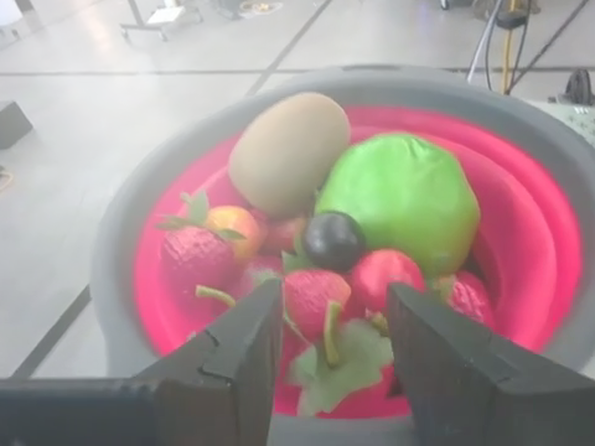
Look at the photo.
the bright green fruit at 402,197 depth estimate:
16 centimeters
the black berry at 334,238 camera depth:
15 centimeters
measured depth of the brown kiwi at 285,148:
20 centimeters
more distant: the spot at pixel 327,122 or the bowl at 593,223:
the spot at pixel 327,122
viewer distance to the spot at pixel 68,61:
344 centimeters
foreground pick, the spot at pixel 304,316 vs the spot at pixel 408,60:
the spot at pixel 304,316
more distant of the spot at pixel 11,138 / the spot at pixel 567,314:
the spot at pixel 11,138
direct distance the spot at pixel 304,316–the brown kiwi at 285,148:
10 centimeters
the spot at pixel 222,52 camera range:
311 centimeters
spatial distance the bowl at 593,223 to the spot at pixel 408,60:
277 centimeters
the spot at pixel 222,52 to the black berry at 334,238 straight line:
329 centimeters
